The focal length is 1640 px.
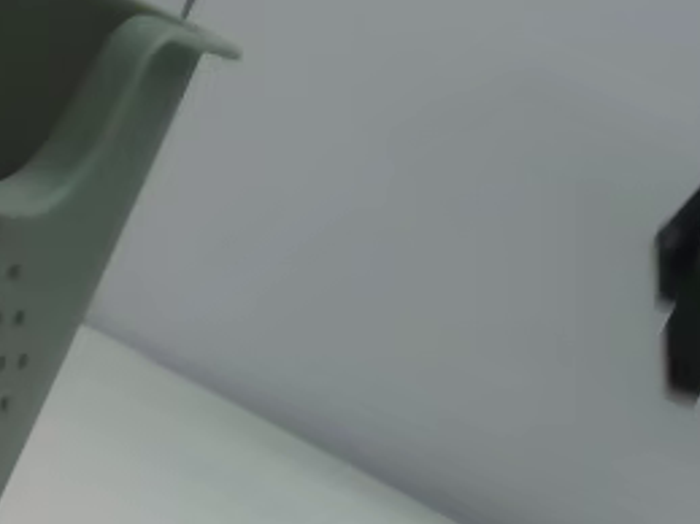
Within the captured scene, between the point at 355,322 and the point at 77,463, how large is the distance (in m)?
0.241

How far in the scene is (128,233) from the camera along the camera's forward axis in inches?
35.68

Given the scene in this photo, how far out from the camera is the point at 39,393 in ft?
1.153

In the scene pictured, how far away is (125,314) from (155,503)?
0.256 metres

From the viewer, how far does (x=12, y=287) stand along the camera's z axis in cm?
31.3

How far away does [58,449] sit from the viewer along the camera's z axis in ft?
2.221

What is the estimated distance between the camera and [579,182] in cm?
84.6

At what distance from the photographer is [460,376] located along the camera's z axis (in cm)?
86.5

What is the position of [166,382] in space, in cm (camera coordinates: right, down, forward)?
(-9.6, 6.3, 86.0)

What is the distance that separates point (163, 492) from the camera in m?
0.681

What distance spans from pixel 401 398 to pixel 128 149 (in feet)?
1.828

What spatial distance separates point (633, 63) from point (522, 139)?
6.7 cm

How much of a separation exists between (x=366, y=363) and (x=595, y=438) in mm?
127

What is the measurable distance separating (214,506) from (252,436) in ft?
0.451

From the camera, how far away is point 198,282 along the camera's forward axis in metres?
0.897

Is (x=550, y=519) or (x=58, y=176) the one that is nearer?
(x=58, y=176)

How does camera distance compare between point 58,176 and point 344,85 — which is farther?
point 344,85

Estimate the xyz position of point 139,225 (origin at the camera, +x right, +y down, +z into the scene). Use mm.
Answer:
(-116, -20, 904)

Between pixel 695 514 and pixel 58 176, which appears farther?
pixel 695 514

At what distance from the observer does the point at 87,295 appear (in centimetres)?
35.3

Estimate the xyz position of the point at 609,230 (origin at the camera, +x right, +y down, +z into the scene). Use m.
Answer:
(0.132, -0.016, 0.844)
